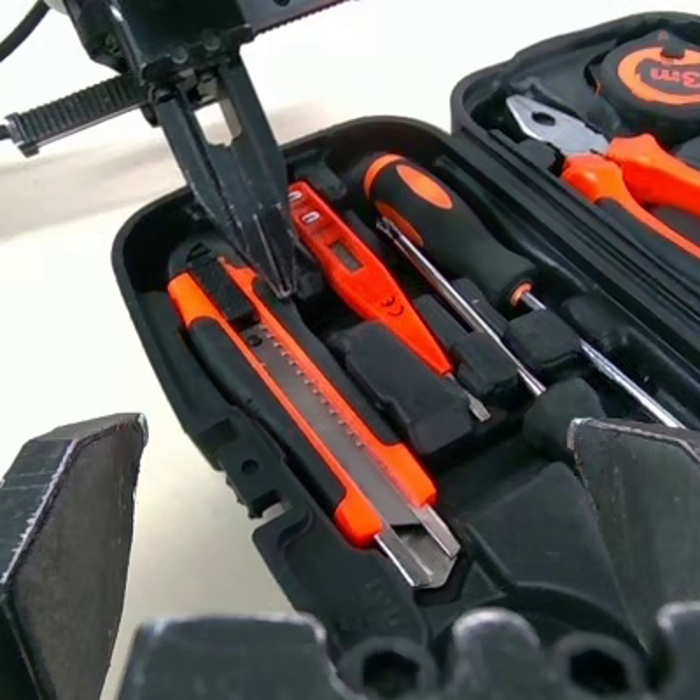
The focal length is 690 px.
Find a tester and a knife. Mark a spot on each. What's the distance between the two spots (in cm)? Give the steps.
Tester: at (347, 272), depth: about 23.9 cm
Knife: at (307, 396), depth: about 21.2 cm
Gap in the image plane: about 4.6 cm
Depth gap = 23.9 - 21.2 = 2.7 cm
Straight-line distance = sqrt(gap in the image plane^2 + depth gap^2) = sqrt(4.6^2 + 2.7^2) = 5.3 cm
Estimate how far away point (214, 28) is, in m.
0.210
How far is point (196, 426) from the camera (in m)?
0.197
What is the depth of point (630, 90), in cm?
28.1
